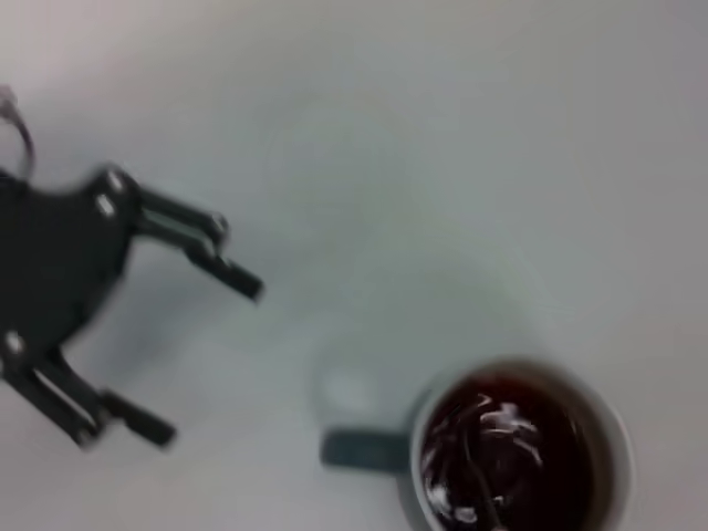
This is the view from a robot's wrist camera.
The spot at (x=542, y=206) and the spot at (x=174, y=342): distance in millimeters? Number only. 205
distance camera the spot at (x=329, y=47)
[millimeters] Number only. 391
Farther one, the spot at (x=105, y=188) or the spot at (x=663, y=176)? spot at (x=663, y=176)
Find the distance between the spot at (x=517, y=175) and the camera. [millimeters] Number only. 361
